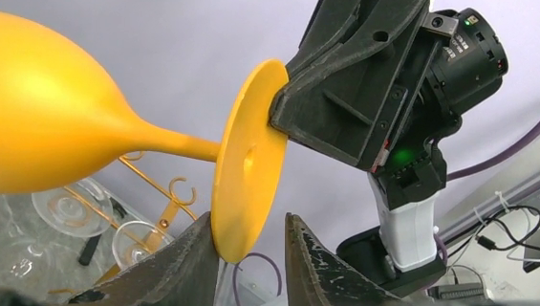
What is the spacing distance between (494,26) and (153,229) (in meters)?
0.677

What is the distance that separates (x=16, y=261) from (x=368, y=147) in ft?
1.103

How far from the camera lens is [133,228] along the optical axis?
1.221 ft

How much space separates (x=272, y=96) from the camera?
15.9cm

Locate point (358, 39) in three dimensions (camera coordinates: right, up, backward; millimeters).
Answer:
(43, 55, -204)

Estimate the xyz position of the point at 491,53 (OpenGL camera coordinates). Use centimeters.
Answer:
(15.2, 6.8, -28.6)

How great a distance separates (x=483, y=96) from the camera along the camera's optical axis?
0.317 m

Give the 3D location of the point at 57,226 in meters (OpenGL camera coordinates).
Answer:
(-0.170, -0.058, -0.325)

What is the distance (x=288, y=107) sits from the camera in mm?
164

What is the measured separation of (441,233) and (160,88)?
0.622 metres

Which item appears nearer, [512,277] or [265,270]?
[265,270]

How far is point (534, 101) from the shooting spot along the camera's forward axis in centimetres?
78.6

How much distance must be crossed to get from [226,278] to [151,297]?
88.7 cm

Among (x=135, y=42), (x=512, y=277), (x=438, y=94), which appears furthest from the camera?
(x=512, y=277)

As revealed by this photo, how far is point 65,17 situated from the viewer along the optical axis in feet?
2.394

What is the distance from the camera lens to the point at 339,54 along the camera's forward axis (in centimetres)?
19.3

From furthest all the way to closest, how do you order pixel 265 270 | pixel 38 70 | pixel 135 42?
pixel 265 270 → pixel 135 42 → pixel 38 70

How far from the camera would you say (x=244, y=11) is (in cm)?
69.0

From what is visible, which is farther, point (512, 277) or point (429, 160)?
point (512, 277)

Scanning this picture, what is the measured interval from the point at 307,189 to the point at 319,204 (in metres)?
0.044

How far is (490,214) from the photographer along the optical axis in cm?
77.9

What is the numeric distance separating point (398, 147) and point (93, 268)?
58.5 cm

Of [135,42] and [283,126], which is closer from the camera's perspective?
[283,126]
